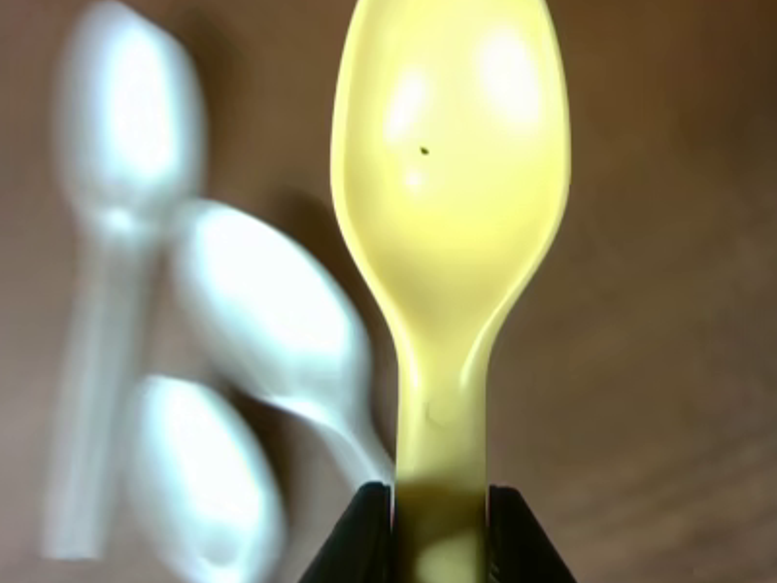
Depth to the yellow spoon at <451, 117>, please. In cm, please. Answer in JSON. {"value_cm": 9.9}
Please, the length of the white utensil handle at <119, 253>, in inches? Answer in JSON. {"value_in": 4.0}
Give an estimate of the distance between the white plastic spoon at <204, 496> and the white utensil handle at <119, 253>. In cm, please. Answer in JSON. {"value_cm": 7.4}
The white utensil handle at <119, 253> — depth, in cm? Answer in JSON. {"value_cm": 18.3}
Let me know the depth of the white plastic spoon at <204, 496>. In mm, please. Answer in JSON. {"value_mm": 176}
